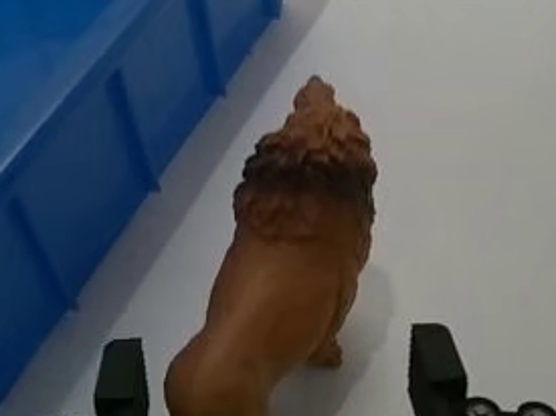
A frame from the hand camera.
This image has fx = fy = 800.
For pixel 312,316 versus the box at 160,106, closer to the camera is pixel 312,316.
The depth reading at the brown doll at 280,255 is 6.9 inches.
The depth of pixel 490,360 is 8.5 inches.
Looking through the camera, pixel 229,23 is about 10.7 inches away.
